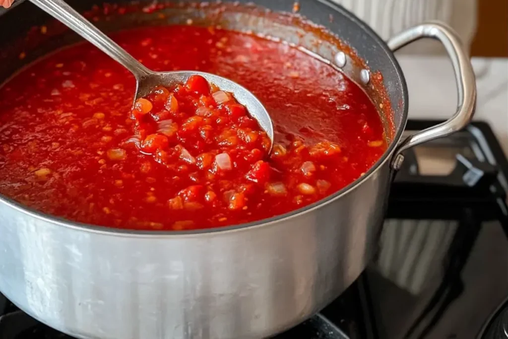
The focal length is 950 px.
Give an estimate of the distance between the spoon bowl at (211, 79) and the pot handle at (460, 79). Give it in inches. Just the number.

7.1

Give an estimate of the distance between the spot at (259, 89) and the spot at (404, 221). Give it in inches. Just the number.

5.6

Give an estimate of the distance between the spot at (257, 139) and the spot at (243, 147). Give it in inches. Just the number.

0.4

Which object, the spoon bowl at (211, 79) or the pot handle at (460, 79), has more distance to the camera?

spoon bowl

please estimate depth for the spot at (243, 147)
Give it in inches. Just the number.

24.1

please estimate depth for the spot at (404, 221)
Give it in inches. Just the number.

27.0

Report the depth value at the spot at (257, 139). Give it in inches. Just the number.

24.3

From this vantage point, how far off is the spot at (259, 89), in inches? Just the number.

27.5

